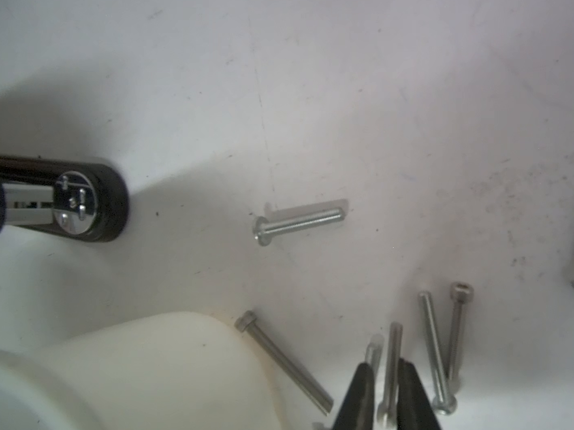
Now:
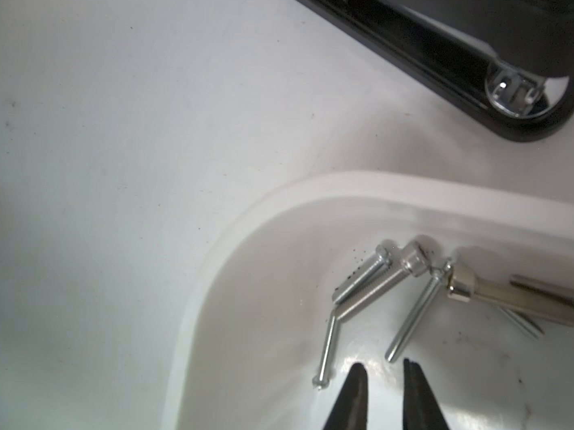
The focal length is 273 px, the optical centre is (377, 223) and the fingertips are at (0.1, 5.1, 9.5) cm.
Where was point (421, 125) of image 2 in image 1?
[61, 256]
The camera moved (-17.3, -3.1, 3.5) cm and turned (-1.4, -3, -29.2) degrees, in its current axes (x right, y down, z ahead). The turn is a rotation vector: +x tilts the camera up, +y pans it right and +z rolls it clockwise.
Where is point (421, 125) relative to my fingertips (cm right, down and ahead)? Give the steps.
Match in image 1: (61, 256)
Lens distortion: small
Without the rotation = (61, 256) rotated by (1.4, 3, 29.2) degrees = (115, 101)
Disparity in x = 115 - 421 = -306 px
Pixels from centre = 115 - 377 = -262 px
Depth = (focal length * move right - pixels from centre * move ahead) / disparity = (273 * (-17.3) - (-262) * 3.5) / (-306) = (-4722.9 - (-917)) / (-306) = -3805.9 / (-306) = 12.4 cm
Right of the camera: about 2.0 cm
Down from the camera: about -4.1 cm
From the fingertips = (right, down, depth) - fingertips = (2.0, -4.1, 12.4) - (0.1, 5.1, 9.5) = (1.9, -9.2, 2.9) cm
Between the fingers? no
